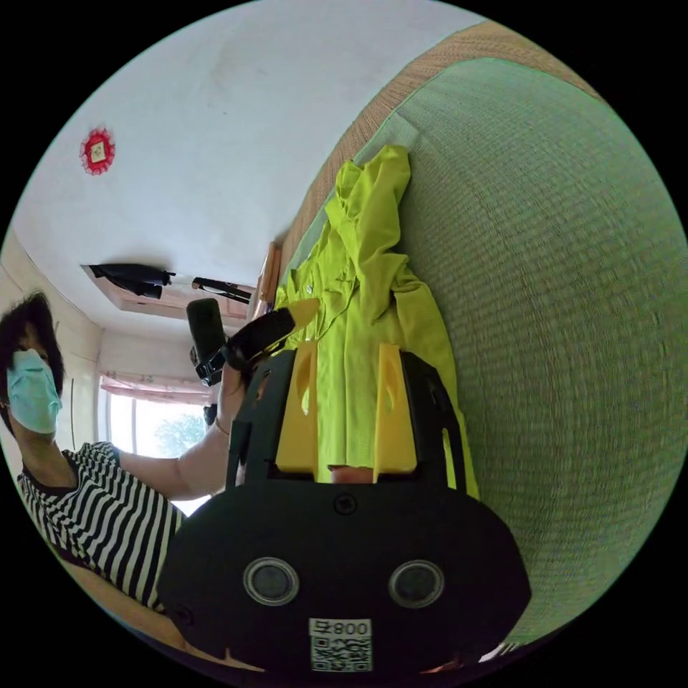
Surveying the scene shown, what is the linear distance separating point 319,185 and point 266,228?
1.397ft

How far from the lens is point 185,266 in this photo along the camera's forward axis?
3.120ft

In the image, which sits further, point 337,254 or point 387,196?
point 337,254

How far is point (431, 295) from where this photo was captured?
143mm

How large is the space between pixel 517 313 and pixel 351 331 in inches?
7.13

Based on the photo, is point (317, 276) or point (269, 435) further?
point (317, 276)

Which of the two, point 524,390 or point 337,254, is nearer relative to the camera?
point 524,390

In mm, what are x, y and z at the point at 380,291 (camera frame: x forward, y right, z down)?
(170, 29, -51)

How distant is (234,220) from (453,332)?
101.0 cm

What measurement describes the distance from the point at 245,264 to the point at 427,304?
4.014 ft

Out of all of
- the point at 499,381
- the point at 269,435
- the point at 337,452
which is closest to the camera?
the point at 269,435

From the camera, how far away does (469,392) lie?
0.11 metres

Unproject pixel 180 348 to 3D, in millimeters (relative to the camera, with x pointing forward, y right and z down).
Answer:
(2374, -2476, -14)

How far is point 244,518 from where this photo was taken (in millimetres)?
38

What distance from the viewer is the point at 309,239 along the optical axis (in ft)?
1.58

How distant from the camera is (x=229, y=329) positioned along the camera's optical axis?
2081mm

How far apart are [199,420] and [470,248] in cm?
354.3

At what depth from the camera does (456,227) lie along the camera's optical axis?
127 millimetres

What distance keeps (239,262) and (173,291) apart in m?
0.85

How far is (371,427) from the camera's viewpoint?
191mm

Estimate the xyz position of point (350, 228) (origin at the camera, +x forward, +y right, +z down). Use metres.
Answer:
(0.262, 0.004, -0.176)

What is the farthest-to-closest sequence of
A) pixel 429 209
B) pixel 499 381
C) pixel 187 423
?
pixel 187 423, pixel 429 209, pixel 499 381

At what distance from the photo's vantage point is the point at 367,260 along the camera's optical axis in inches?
6.73
